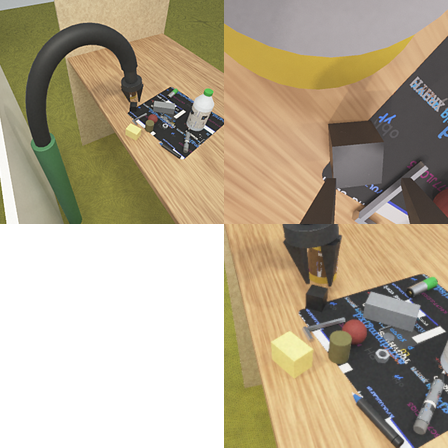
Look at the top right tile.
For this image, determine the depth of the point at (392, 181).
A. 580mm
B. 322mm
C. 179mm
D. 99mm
C. 179mm
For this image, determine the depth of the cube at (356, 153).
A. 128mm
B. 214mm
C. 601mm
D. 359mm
A. 128mm
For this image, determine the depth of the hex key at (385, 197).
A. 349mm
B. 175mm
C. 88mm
B. 175mm
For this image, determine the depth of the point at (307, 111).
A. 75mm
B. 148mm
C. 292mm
B. 148mm
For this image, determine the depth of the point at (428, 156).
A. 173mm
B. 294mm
A. 173mm
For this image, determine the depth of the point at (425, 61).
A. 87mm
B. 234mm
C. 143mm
C. 143mm
